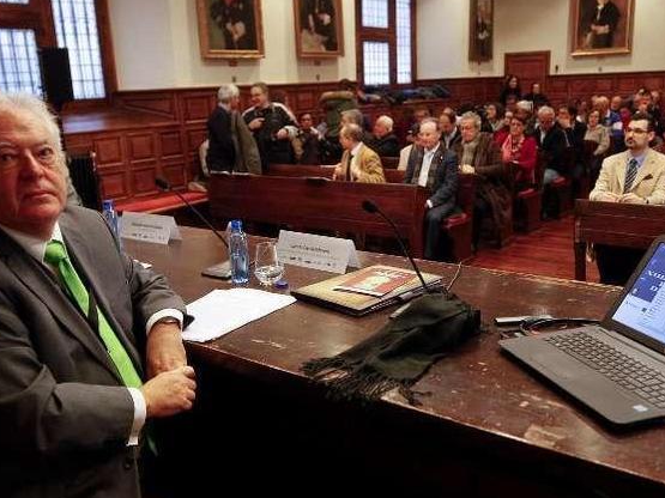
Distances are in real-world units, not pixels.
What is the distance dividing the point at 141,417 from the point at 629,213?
285cm

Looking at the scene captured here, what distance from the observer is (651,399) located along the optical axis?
1108 millimetres

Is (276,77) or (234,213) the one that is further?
(276,77)

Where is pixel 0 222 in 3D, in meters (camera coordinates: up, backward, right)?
(0.05, -1.26, -0.66)

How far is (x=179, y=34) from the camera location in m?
6.90

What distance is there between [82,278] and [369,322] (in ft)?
2.23

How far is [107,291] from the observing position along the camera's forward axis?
1.49 m

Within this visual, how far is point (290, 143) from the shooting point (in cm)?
655

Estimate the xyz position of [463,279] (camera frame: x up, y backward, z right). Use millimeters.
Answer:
(-92, -1898, 393)

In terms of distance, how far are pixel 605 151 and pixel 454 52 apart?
17.3 feet

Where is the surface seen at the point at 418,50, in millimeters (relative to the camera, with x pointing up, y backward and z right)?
(3856, -12405, 1684)

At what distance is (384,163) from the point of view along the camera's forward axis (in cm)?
596

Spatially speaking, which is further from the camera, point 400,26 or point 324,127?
point 400,26

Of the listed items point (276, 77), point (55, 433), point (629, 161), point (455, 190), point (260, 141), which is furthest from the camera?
point (276, 77)

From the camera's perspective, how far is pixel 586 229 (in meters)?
3.40

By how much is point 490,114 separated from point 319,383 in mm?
8209

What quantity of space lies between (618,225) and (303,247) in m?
1.98

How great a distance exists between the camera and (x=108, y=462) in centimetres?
120

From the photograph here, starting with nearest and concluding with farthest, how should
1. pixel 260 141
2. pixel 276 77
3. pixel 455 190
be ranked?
pixel 455 190, pixel 260 141, pixel 276 77

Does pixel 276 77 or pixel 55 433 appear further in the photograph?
pixel 276 77

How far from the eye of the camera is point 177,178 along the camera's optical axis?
7180 millimetres

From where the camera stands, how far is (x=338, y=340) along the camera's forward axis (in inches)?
58.4

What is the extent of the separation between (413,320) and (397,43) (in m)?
11.3
